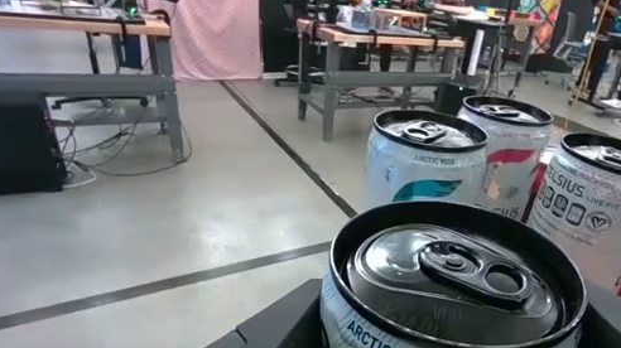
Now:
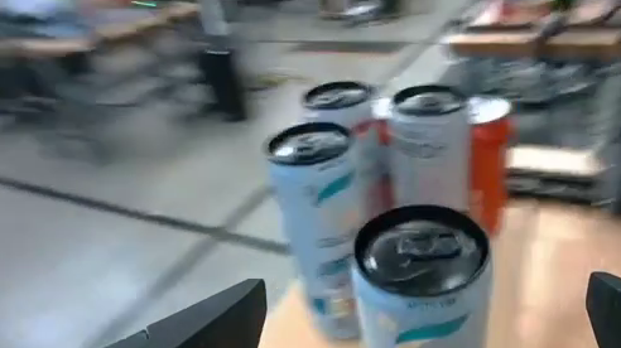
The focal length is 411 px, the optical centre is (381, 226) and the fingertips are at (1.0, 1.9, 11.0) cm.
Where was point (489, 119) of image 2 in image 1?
out of view
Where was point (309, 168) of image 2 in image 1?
[407, 149]
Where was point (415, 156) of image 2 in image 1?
[559, 216]
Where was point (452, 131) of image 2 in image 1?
out of view
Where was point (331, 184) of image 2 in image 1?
[424, 182]
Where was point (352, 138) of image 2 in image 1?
[481, 145]
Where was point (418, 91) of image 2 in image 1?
[607, 142]
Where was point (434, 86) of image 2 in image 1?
out of view
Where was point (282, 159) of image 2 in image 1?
[387, 130]
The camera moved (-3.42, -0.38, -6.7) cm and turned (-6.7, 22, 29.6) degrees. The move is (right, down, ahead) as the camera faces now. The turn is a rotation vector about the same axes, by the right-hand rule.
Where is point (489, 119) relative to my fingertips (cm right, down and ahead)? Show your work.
Match in image 1: out of view, so can't triangulate
Estimated depth ≈ 32.4 cm
Right of the camera = (x - centre x) × depth / focal length = (489 - 381) × 32.4 / 411 = 8.5 cm
Down from the camera = (y - centre y) × depth / focal length = (119 - 226) × 32.4 / 411 = -8.4 cm
Offset = (right, down, depth) - fingertips = (8.5, -8.4, 32.4) - (1.0, 1.9, 11.0) = (7.5, -10.3, 21.4) cm
Between the fingers? no
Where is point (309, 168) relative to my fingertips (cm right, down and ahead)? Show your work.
Match in image 1: (407, 149)
Lens distortion: small
Without the rotation = (407, 149) rotated by (6.7, -22, -29.6) degrees = (189, 132)
Shift in x = 189 - 309 = -120 px
Pixels from centre = 189 - 381 = -192 px
Depth = (focal length × move right - pixels from centre × move ahead) / shift = (411 × (-3.42) - (-192) × (-6.7)) / (-120) = (-1405.62 - 1286.4) / (-120) = -2692.02 / (-120) = 22.4 cm
Right of the camera = (x - centre x) × depth / focal length = (309 - 381) × 22.4 / 411 = -3.9 cm
Down from the camera = (y - centre y) × depth / focal length = (168 - 226) × 22.4 / 411 = -3.2 cm
Offset = (right, down, depth) - fingertips = (-3.9, -3.2, 22.4) - (1.0, 1.9, 11.0) = (-4.9, -5.1, 11.4) cm
Between the fingers? no
